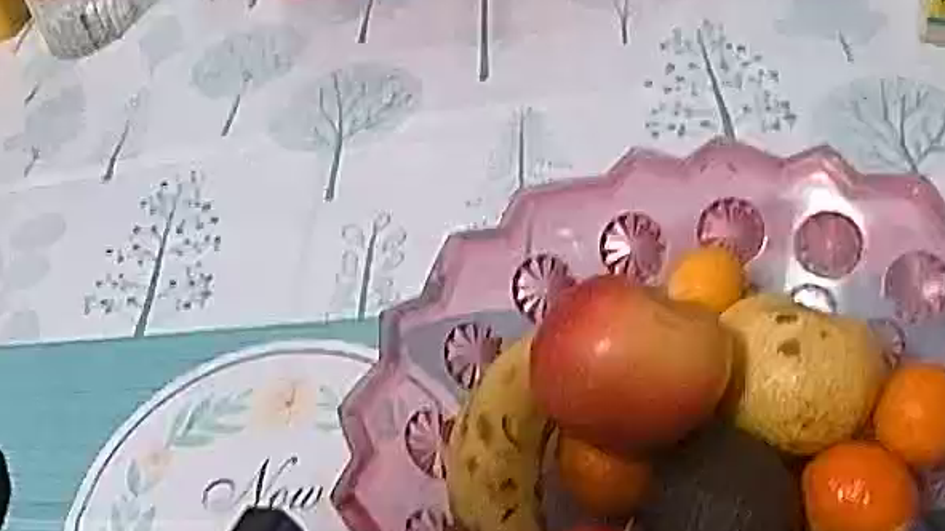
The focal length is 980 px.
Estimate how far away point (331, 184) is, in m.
0.537
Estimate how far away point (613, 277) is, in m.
0.337
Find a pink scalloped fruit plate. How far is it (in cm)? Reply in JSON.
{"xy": [917, 283], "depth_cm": 38.9}
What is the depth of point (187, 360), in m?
0.460
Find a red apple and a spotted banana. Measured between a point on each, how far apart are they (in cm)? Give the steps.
Red apple: at (627, 362), depth: about 31.9 cm
Spotted banana: at (498, 461), depth: about 33.8 cm
Offset across the image: about 5.8 cm
Depth offset = 33.8 - 31.9 = 1.9 cm
Total distance = sqrt(offset across the image^2 + depth offset^2) = sqrt(5.8^2 + 1.9^2) = 6.1 cm
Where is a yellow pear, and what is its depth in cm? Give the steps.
Location: (814, 367)
Edges: (773, 445), (815, 310)
Size in pixels = sqrt((815 - 773)^2 + (445 - 310)^2) = 141 px
Actual size: about 5.0 cm
Distance = focal length * actual size / size in pixels = 980 * 5.0 / 141 = 34.8 cm
